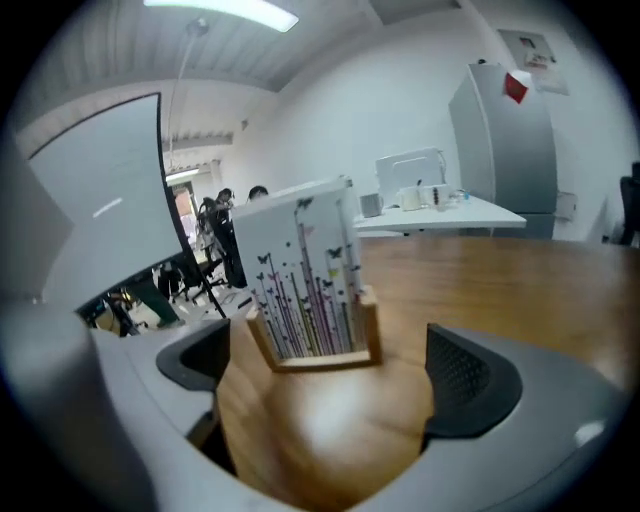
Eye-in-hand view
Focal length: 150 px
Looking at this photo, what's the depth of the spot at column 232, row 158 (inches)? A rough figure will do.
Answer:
121 in
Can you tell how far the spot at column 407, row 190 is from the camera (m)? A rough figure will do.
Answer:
0.55 m
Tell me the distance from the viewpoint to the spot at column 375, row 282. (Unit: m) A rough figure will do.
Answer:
0.24 m
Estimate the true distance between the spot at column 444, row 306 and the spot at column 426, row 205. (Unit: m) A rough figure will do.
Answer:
0.54 m
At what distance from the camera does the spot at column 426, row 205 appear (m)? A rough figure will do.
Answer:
0.53 m
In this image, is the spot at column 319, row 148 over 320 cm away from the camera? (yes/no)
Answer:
No
